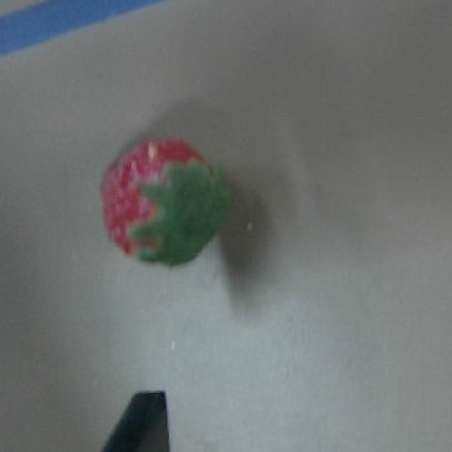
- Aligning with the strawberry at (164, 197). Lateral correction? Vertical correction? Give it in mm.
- Left 52 millimetres, up 52 millimetres.
